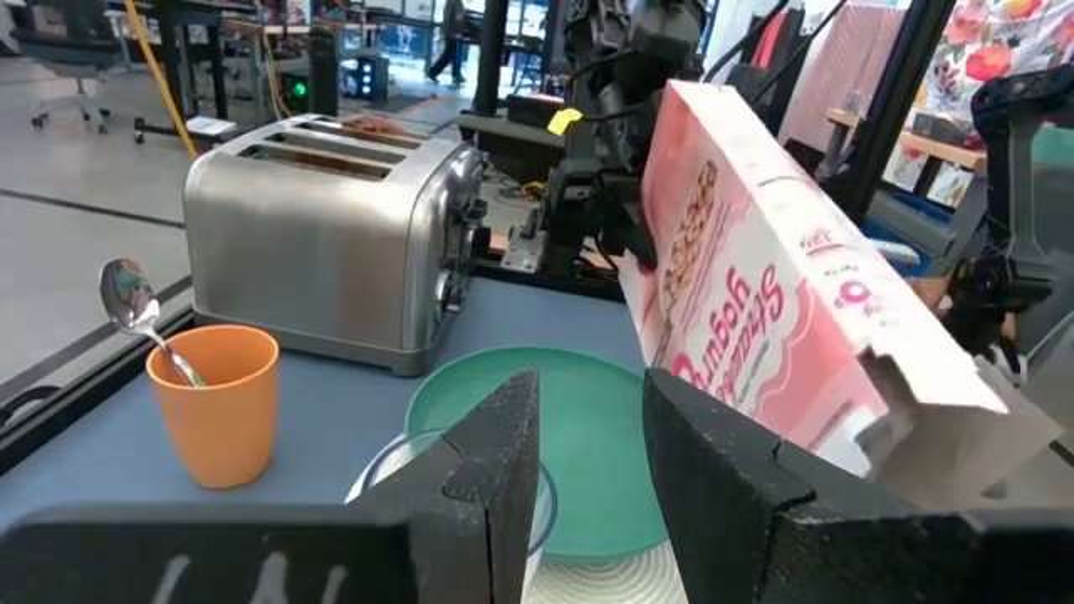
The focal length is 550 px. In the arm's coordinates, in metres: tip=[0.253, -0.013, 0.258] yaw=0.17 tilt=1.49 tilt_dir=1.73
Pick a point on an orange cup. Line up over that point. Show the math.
Orange cup: at (222, 413)
Going straight down, the gripper lands: below the image
Gap right in the image ≈ -0.199 m
Gap up in the image ≈ 0.207 m
Image right, in the arm's axes = (cos(yaw), sin(yaw)) = (cos(0.17), sin(0.17)) = (0.986, 0.169)
Image up, in the arm's axes = (-sin(yaw), cos(yaw)) = (-0.169, 0.986)
Move = gap right × image right + gap up × image up = -0.199 × (0.986, 0.169) + 0.207 × (-0.169, 0.986) = (-0.231, 0.170) m
Goal = tip + move = (0.253, -0.013) + (-0.231, 0.170) = (0.022, 0.157) m
Length of the move = √((-0.231)² + 0.170²) = 0.287 m
Lined up to begin with (within 0.02 m)? 0.287 ≥ 0.02, so no
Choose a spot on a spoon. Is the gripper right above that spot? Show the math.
Spoon: at (128, 299)
Going straight down, the gripper lands: below the image
Gap right in the image ≈ -0.264 m
Gap up in the image ≈ 0.227 m
Image right, in the arm's axes = (cos(yaw), sin(yaw)) = (cos(0.17), sin(0.17)) = (0.986, 0.169)
Image up, in the arm's axes = (-sin(yaw), cos(yaw)) = (-0.169, 0.986)
Move = gap right × image right + gap up × image up = -0.264 × (0.986, 0.169) + 0.227 × (-0.169, 0.986) = (-0.299, 0.179) m
Goal = tip + move = (0.253, -0.013) + (-0.299, 0.179) = (-0.046, 0.166) m
Length of the move = √((-0.299)² + 0.179²) = 0.348 m
Lined up (within 0.02 m)? 0.348 ≥ 0.02, so no
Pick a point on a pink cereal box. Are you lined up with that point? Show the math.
Pink cereal box: at (781, 317)
Going straight down, the gripper lands: below the image
Gap right in the image ≈ 0.105 m
Gap up in the image ≈ 0.135 m
Image right, in the arm's axes = (cos(yaw), sin(yaw)) = (cos(0.17), sin(0.17)) = (0.986, 0.169)
Image up, in the arm's axes = (-sin(yaw), cos(yaw)) = (-0.169, 0.986)
Move = gap right × image right + gap up × image up = 0.105 × (0.986, 0.169) + 0.135 × (-0.169, 0.986) = (0.081, 0.151) m
Goal = tip + move = (0.253, -0.013) + (0.081, 0.151) = (0.334, 0.138) m
Length of the move = √(0.081² + 0.151²) = 0.171 m
Lined up (within 0.02 m)? 0.171 ≥ 0.02, so no
